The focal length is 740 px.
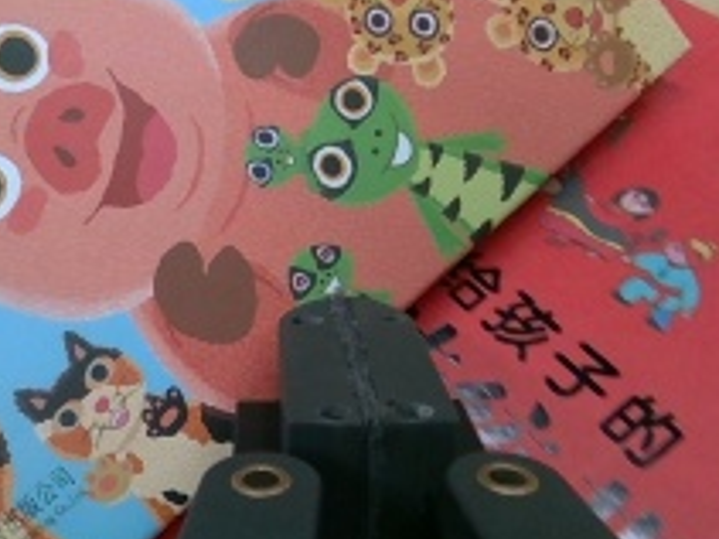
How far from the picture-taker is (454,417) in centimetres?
7.4

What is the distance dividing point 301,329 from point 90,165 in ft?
0.110

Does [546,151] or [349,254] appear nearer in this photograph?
[349,254]

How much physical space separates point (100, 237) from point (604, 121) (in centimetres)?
8.6

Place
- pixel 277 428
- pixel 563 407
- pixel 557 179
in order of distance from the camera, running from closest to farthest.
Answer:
pixel 277 428 < pixel 563 407 < pixel 557 179

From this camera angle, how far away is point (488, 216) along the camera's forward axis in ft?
0.404

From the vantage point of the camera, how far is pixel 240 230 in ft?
0.315

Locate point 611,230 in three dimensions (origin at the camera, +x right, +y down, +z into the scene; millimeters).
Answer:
(40, -6, 125)

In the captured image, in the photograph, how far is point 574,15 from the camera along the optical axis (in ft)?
0.374

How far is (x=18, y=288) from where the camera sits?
8.6cm

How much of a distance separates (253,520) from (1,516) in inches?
1.65

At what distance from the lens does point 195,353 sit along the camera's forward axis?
9.3cm

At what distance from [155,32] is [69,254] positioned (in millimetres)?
31

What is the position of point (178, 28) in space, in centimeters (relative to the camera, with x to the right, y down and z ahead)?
(-2.4, -3.1, 9.6)

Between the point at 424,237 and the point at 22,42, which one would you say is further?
the point at 424,237

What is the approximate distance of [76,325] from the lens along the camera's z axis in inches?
3.48

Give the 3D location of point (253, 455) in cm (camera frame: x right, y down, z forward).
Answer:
(-1.0, 1.8, 7.1)

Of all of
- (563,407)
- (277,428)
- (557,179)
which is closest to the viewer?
(277,428)

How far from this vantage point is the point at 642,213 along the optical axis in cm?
12.7

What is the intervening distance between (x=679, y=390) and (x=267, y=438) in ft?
0.200

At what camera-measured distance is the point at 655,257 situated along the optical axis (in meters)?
0.122

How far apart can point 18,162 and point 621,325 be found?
88 millimetres
